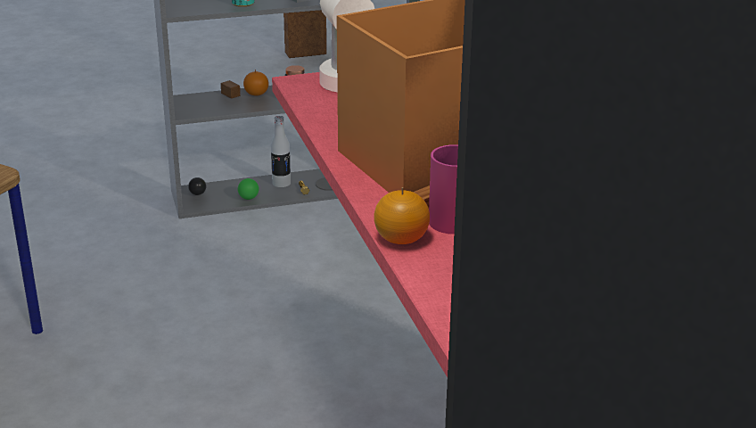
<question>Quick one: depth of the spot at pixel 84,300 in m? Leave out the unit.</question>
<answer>3.05</answer>
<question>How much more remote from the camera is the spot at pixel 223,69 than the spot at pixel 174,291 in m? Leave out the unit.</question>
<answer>1.45</answer>
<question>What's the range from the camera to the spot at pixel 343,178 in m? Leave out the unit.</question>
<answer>1.67</answer>
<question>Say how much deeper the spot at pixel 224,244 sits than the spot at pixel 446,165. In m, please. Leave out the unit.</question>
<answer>1.84</answer>
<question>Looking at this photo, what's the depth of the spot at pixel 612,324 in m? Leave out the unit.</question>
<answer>1.27</answer>
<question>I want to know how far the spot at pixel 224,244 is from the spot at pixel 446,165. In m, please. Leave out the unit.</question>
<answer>1.92</answer>
